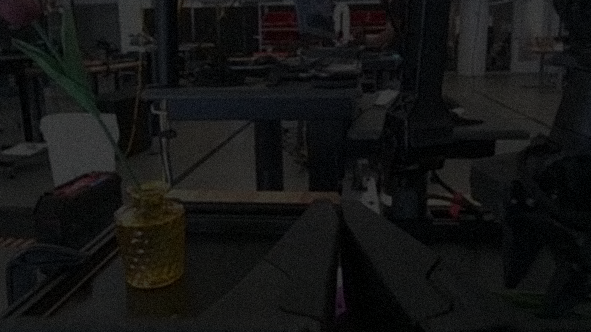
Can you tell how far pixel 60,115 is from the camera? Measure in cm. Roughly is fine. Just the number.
288
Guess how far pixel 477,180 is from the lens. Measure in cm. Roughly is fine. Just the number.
40
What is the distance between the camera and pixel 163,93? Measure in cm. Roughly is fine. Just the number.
97
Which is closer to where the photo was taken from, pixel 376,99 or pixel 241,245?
pixel 241,245
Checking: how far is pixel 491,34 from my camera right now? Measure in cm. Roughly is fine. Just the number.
438
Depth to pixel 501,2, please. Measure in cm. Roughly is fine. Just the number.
428
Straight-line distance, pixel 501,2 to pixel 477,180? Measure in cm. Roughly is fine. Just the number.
451
